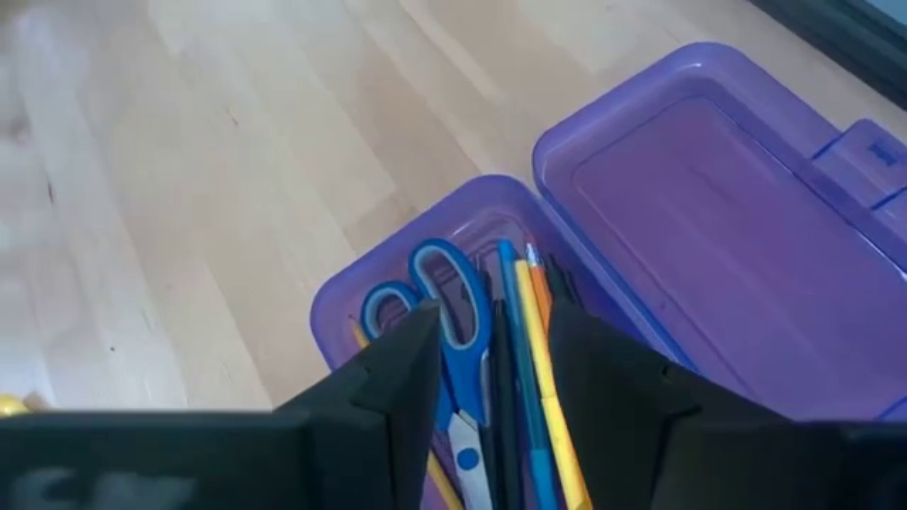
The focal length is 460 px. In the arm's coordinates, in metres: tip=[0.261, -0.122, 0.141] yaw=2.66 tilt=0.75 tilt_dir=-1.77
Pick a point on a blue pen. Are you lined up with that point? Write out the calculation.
Blue pen: pixel (529, 378)
Spot straight below the gripper: (541, 382)
Offset right in the picture ≈ -0.005 m
Offset up in the picture ≈ 0.002 m
Picture right, in the arm's axes = (cos(yaw), sin(yaw)) = (cos(2.66), sin(2.66)) = (-0.886, 0.463)
Picture up, in the arm's axes = (-sin(yaw), cos(yaw)) = (-0.463, -0.886)
Move = offset right × picture right + offset up × picture up = -0.005 × (-0.886, 0.463) + 0.002 × (-0.463, -0.886) = (0.004, -0.004) m
Target = tip + move = (0.261, -0.122) + (0.004, -0.004) = (0.265, -0.126) m
Length of the move = √(0.004² + (-0.004)²) = 0.006 m
Lined up (within 0.02 m)? 0.006 < 0.02, so yes
